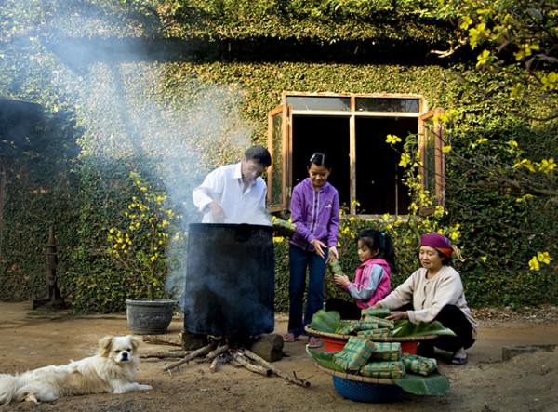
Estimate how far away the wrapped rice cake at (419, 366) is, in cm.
316.0
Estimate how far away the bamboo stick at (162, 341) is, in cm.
507.0
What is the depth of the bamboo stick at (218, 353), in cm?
428.5
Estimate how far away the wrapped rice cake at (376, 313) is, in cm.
388.3
